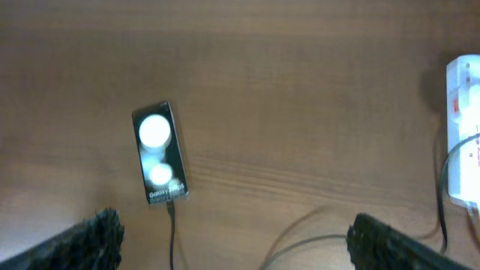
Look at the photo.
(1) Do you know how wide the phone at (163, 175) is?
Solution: 7.0 centimetres
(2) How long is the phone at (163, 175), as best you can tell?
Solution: 16.5 centimetres
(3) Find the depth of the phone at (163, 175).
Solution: 39.5 centimetres
